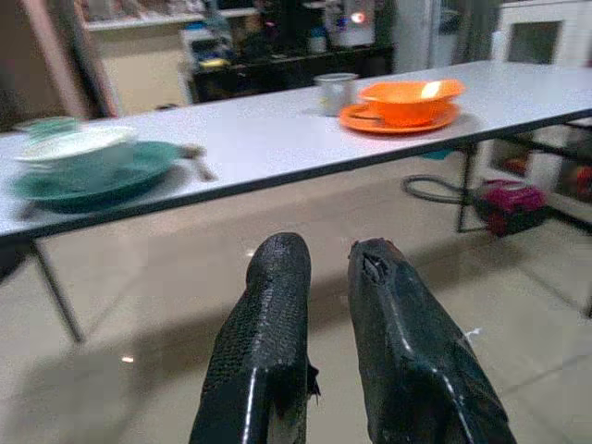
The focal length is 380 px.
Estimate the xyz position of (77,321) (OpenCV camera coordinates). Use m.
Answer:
(-0.708, 0.315, 1.193)

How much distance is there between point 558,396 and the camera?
88.7 centimetres

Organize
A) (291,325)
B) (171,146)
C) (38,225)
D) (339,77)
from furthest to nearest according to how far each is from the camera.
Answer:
(339,77) > (171,146) > (38,225) > (291,325)

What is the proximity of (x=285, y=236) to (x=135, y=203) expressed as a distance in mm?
421

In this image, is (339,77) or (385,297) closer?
(385,297)

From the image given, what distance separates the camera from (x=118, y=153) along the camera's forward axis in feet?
1.644

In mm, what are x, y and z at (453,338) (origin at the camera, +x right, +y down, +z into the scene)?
(26, 20, 63)

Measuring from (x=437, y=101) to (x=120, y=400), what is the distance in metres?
0.995

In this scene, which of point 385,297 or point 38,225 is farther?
point 38,225

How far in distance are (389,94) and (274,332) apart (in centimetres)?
74.4

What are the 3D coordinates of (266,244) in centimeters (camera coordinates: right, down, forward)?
(-0.8, 0.5, 9.1)

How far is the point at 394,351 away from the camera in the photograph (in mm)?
61

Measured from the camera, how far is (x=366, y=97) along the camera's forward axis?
2.218 feet

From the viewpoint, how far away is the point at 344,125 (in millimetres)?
695

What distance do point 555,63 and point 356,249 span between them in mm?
1726

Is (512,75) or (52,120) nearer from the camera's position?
(52,120)

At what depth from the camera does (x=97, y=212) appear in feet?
1.490

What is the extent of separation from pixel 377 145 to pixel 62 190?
1.475 feet

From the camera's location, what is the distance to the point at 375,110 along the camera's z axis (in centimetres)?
67.7

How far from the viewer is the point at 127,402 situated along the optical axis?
3.069 feet

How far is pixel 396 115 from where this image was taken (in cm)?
63.5

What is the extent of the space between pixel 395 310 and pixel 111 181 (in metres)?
0.518

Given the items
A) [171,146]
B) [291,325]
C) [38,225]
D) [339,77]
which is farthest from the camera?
[339,77]
